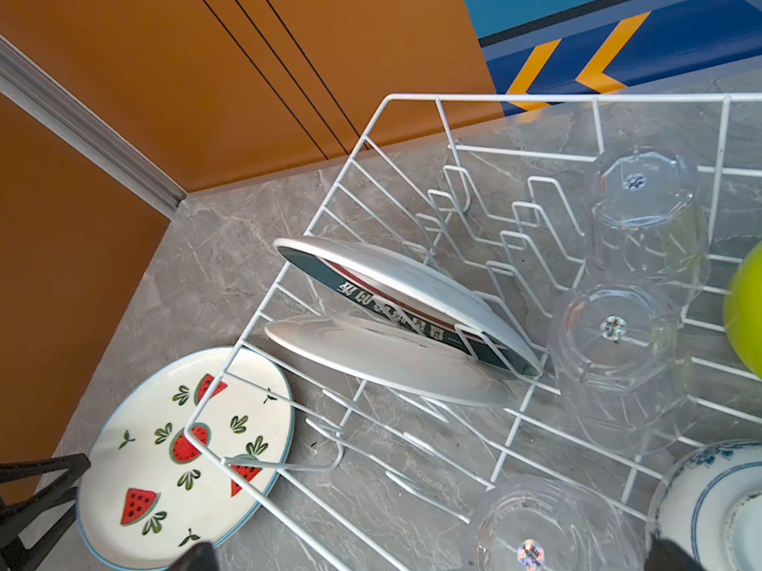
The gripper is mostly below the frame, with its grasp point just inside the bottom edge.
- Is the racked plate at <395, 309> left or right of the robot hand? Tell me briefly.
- Going by the photo, left.
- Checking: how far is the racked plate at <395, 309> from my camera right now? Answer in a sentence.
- The depth is 26.5 cm.
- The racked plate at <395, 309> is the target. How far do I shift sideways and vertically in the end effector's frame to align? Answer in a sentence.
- Move 1.8 cm left and 3.6 cm down.
